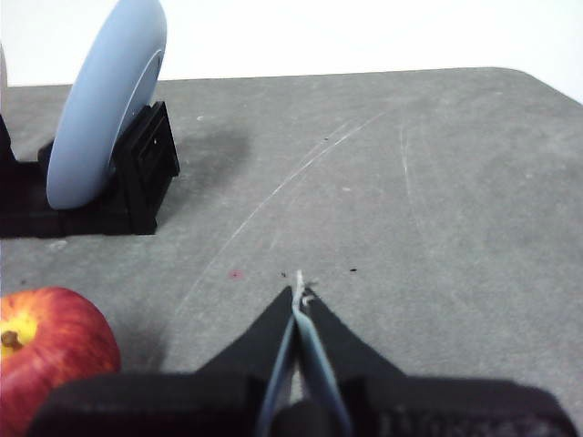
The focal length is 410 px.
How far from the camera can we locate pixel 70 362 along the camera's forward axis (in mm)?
187

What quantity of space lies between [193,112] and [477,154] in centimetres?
38.4

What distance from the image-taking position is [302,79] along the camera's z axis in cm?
71.4

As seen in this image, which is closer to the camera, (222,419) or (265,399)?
(222,419)

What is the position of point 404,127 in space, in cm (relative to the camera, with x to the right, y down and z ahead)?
(13.5, -11.6, 52.9)

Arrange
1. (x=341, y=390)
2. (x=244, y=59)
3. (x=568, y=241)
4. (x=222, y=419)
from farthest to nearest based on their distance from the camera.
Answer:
1. (x=244, y=59)
2. (x=568, y=241)
3. (x=341, y=390)
4. (x=222, y=419)

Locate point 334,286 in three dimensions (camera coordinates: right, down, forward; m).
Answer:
(0.026, 0.050, 0.297)

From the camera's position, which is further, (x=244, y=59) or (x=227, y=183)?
(x=244, y=59)

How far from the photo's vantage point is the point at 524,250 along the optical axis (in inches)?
12.71

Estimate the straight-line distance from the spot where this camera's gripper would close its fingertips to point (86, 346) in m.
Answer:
0.12

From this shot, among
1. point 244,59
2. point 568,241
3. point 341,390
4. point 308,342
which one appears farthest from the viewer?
point 244,59

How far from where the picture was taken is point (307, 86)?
0.68 m

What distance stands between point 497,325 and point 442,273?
0.174 ft

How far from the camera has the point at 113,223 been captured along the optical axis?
0.35 metres

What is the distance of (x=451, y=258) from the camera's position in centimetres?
31.9

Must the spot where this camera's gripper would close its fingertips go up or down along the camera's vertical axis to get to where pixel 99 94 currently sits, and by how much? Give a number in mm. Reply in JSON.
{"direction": "up", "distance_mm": 108}

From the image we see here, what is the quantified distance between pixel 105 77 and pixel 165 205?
0.14 m

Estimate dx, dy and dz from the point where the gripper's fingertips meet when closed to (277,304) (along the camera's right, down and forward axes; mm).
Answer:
(-6, -2, -21)

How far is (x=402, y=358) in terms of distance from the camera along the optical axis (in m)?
0.25

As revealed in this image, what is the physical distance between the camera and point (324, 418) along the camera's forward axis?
80 mm

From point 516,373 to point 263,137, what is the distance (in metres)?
0.38

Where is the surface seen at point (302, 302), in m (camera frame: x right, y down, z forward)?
(0.001, 0.024, 0.115)

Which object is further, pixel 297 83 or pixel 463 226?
pixel 297 83

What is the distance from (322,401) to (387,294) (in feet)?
0.69

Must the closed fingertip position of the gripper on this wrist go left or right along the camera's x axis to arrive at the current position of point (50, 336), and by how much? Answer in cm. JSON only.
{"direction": "left", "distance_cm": 11.5}

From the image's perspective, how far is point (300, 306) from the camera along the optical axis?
113 millimetres

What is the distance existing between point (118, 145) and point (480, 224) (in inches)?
12.00
